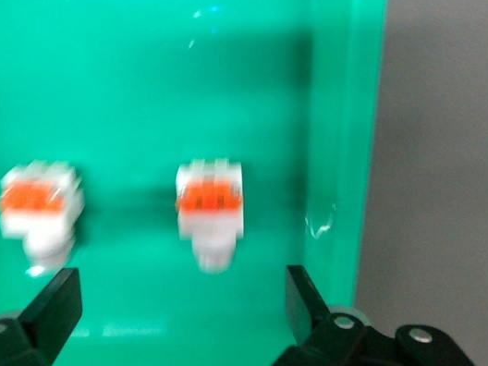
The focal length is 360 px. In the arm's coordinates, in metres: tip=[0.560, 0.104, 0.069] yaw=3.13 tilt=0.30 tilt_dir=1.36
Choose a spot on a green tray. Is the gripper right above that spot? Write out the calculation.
Green tray: pixel (135, 54)
Going straight down, the gripper lands at: (193, 233)
Gap right in the picture ≈ -0.031 m
Gap up in the picture ≈ 0.098 m
Picture right, in the arm's axes = (cos(yaw), sin(yaw)) = (cos(3.13), sin(3.13)) = (-1.000, 0.012)
Picture up, in the arm's axes = (-sin(yaw), cos(yaw)) = (-0.012, -1.000)
Move = gap right * picture right + gap up * picture up = -0.031 * (-1.000, 0.012) + 0.098 * (-0.012, -1.000) = (0.030, -0.098) m
Target = tip + move = (0.560, 0.104) + (0.030, -0.098) = (0.590, 0.006) m
Length of the move = sqrt(0.030^2 + (-0.098)^2) = 0.102 m
Lined up (within 0.02 m)? 0.102 >= 0.02, so no
